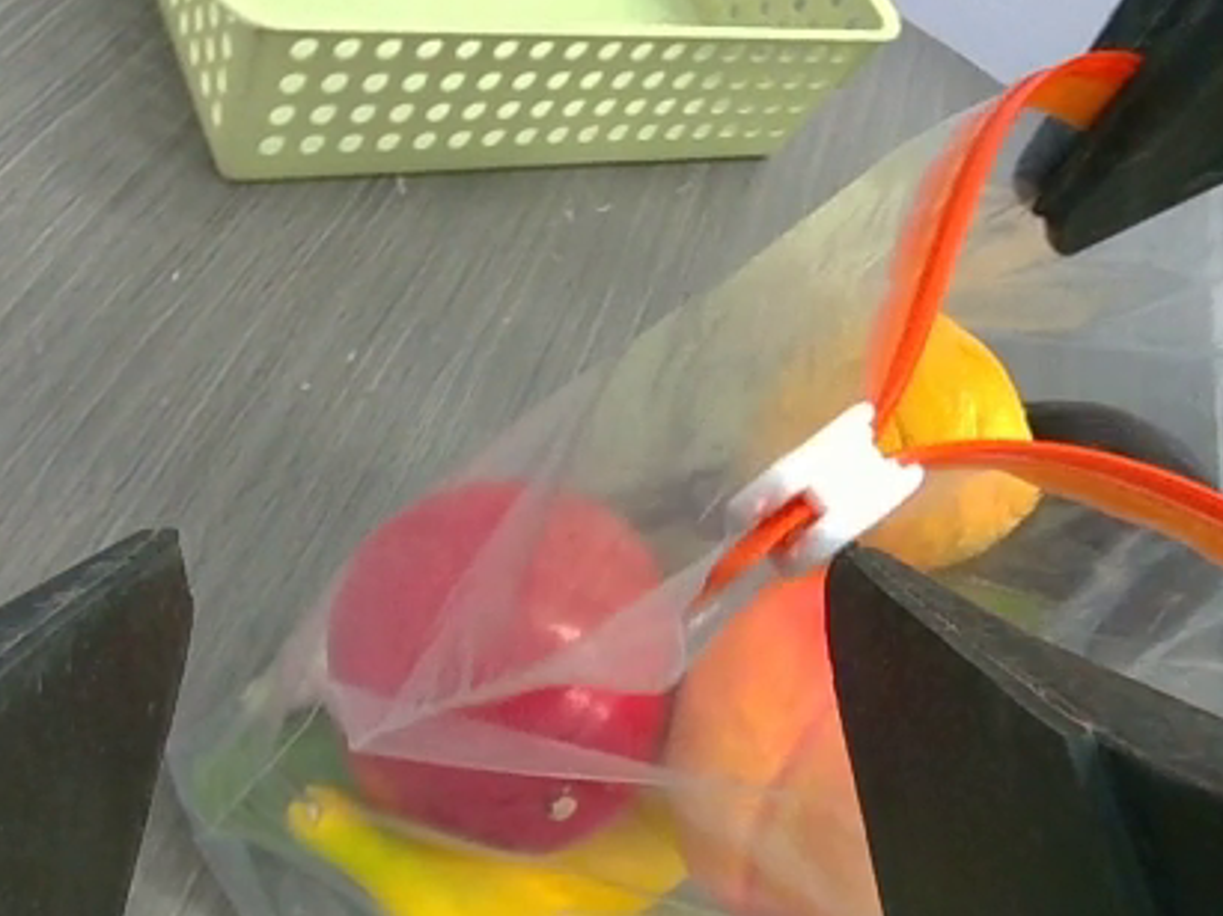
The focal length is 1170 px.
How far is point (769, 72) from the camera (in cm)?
47.8
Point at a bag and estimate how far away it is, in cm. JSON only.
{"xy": [543, 733], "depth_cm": 21.7}
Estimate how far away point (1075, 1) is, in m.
0.69
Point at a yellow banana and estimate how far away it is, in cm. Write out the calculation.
Pixel: (477, 905)
Endpoints: (344, 872), (674, 887)
Apparent span = sqrt((674 - 344)^2 + (887 - 872)^2) = 330 px
Actual span: about 7.3 cm
Distance = focal length * actual span / apparent span = 1170 * 7.3 / 330 = 25.9 cm
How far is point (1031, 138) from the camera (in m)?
0.17
